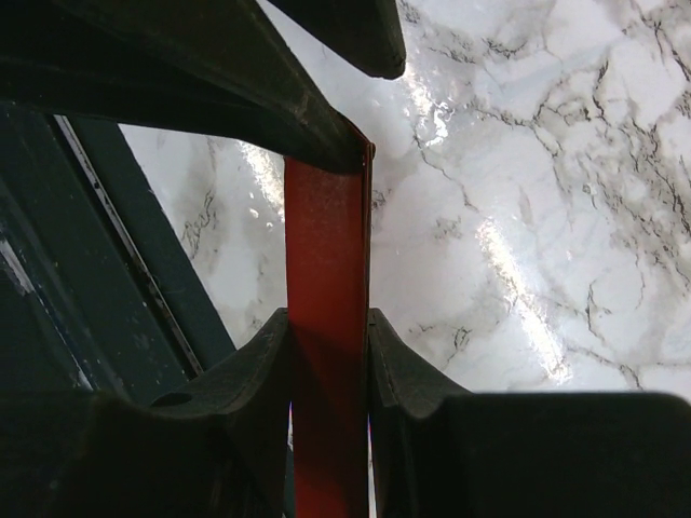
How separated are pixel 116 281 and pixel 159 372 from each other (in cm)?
6.3

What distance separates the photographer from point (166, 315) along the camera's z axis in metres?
0.259

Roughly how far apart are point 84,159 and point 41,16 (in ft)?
0.698

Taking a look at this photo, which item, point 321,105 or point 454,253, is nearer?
point 321,105

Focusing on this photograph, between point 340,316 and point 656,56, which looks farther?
point 656,56

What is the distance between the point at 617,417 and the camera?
1.27 inches

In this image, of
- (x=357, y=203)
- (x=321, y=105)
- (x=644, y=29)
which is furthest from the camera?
(x=644, y=29)

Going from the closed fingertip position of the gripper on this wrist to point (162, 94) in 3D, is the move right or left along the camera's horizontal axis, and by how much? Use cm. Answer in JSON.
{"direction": "left", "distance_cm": 3.4}

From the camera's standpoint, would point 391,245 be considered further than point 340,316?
Yes

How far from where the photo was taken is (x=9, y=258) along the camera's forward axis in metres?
0.258

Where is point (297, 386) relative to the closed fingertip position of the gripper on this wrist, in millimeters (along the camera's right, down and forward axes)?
(-9, 19, -20)

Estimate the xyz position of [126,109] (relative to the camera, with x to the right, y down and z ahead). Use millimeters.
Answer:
(-48, -33, 91)

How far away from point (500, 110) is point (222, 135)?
163 mm

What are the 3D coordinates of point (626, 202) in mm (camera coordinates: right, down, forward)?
(143, -30, 215)

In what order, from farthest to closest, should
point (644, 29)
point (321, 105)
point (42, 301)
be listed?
point (42, 301)
point (644, 29)
point (321, 105)

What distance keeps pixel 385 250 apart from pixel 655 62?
0.527 ft

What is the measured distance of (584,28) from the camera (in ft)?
0.672

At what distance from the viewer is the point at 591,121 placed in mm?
211

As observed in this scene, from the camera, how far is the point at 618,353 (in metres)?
0.227

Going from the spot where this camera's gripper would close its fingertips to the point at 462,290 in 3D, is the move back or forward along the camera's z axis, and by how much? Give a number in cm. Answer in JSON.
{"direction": "forward", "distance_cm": 8.3}

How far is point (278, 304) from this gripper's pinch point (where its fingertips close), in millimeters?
103

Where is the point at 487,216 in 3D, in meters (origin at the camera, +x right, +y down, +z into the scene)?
(0.074, -0.024, 0.224)

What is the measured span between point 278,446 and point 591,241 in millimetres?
195

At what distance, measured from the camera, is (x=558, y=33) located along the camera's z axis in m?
0.207

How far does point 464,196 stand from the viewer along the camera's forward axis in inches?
8.83

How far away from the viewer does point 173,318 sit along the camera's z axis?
0.848 ft

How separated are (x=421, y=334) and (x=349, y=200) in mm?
143
